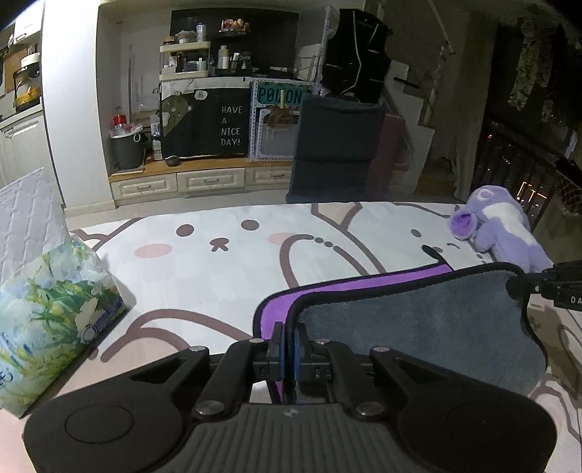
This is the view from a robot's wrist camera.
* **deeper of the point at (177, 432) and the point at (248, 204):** point at (248, 204)
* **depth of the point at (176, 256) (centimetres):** 30.5
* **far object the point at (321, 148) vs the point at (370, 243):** point at (321, 148)
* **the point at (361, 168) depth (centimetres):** 112.5
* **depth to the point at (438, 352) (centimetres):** 19.9
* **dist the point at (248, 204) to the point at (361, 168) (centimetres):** 92.4
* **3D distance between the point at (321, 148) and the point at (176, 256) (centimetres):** 85.4
